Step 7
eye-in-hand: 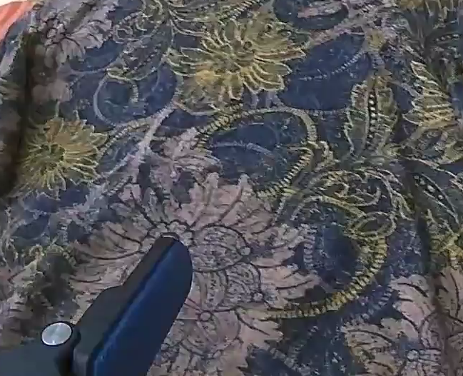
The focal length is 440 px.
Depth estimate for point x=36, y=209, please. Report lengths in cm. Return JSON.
{"answer_cm": 31.3}
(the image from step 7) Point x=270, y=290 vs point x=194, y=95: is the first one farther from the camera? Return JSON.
{"answer": false}
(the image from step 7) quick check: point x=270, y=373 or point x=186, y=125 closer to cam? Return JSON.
{"answer": "point x=270, y=373"}
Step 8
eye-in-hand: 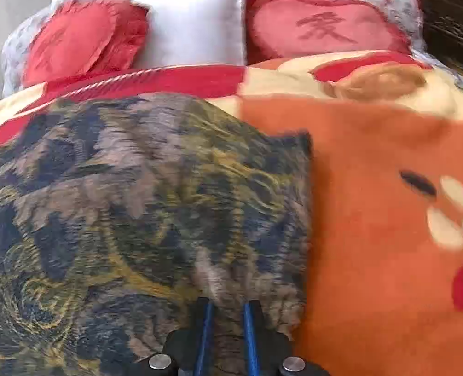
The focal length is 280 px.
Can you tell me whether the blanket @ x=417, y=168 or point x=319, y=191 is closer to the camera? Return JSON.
{"answer": "point x=319, y=191"}
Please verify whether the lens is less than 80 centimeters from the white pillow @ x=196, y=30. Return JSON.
{"answer": true}
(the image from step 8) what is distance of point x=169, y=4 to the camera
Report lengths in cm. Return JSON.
{"answer_cm": 55.8}
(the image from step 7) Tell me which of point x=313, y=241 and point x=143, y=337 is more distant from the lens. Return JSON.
{"answer": "point x=313, y=241"}
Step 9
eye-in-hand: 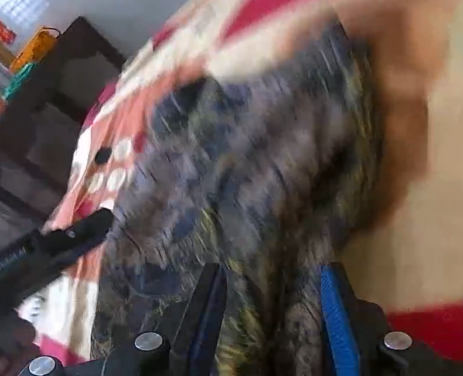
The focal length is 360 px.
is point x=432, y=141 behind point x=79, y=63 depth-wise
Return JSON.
{"answer": false}
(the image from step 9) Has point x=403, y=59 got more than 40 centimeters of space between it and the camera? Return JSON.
{"answer": false}
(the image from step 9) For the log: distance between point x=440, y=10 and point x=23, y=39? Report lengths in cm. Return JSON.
{"answer_cm": 248.9}
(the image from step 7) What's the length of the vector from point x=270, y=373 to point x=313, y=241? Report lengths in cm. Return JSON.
{"answer_cm": 7.9}
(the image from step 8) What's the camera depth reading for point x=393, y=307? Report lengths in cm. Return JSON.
{"answer_cm": 10.7}
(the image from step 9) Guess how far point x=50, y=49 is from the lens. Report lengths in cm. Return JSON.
{"answer_cm": 159.2}
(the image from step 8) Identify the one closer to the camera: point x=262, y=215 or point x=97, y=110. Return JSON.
{"answer": "point x=262, y=215"}
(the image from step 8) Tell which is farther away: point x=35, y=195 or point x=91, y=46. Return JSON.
{"answer": "point x=91, y=46"}
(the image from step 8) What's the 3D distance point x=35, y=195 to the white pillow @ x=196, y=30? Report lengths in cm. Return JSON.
{"answer_cm": 55.1}
